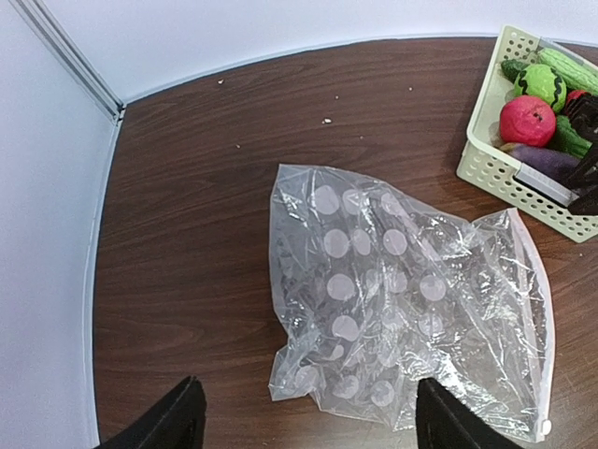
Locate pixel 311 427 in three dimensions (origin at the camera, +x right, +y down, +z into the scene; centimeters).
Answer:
(0.5, 19.2, 27.3)

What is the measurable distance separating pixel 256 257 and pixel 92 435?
33.7cm

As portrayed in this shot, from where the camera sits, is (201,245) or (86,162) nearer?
(201,245)

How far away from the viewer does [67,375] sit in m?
0.300

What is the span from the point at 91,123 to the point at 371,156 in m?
0.502

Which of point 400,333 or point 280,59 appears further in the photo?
point 280,59

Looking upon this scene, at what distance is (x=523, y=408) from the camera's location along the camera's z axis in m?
0.233

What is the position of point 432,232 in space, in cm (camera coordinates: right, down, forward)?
(12.4, -0.1, 29.6)

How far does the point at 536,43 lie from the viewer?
0.332m

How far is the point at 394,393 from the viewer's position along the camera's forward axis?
258 mm

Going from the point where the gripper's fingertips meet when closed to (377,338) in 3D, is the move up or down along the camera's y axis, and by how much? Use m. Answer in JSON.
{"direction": "down", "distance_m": 0.043}

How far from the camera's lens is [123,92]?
1.678 ft

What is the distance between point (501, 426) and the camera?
0.231 meters

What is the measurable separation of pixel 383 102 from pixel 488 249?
0.247m

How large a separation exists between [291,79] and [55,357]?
1.720ft

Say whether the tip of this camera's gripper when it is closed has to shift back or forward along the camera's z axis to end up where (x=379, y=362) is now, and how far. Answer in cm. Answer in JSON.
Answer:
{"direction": "forward", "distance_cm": 17.4}

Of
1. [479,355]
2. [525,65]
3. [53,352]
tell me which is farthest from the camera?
[525,65]

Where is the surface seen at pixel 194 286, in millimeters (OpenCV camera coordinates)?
(-130, 61, 346)

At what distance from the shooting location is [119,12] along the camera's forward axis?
35.8cm

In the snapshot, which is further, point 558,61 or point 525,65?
point 525,65

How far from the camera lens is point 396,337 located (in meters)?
0.273

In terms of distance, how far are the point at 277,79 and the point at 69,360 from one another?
1.677 ft

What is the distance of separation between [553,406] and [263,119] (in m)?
0.519

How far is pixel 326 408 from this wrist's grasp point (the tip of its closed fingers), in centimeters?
20.5

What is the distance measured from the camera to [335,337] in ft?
0.914

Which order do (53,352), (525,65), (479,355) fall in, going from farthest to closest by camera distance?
(525,65) → (53,352) → (479,355)

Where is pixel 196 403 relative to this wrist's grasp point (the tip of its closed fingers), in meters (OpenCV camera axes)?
(-0.037, 0.003, -0.004)
